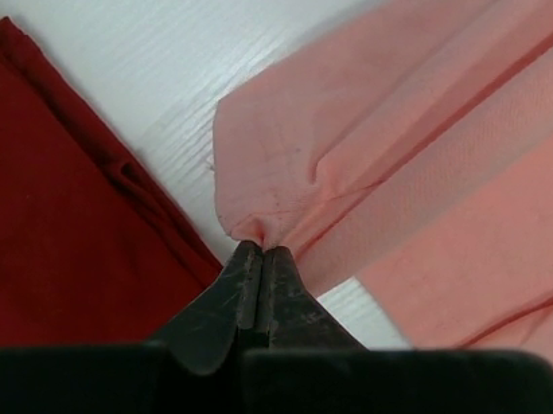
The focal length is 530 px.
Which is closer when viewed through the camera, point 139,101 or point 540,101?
point 540,101

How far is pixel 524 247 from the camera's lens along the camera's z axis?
228 millimetres

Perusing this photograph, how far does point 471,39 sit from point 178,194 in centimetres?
14.0

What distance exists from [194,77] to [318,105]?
55 mm

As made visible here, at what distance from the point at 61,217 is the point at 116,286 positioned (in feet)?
0.121

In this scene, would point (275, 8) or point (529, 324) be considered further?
point (529, 324)

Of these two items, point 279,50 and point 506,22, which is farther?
point 279,50

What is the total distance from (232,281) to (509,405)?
82 millimetres

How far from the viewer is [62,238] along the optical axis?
8.72 inches

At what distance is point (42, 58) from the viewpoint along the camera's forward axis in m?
0.220

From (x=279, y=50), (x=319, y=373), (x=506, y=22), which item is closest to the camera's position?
(x=319, y=373)

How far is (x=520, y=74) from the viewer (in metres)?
0.205

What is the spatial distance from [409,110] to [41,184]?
153mm

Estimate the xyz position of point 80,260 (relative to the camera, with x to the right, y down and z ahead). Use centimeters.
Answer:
(-8.2, 2.2, 22.3)

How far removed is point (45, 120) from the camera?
215 mm

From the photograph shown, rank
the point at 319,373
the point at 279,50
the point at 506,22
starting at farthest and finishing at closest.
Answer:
the point at 279,50 → the point at 506,22 → the point at 319,373

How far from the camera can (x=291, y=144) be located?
0.696ft

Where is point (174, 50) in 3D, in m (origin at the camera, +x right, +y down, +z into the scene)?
(-0.043, -0.066, 0.221)

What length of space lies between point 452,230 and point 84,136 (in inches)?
6.41

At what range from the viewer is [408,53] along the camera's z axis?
0.677 ft

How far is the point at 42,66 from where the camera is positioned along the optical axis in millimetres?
219

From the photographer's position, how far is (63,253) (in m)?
0.223

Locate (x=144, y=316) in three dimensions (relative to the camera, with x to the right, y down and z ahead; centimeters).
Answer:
(-5.6, 4.7, 22.6)
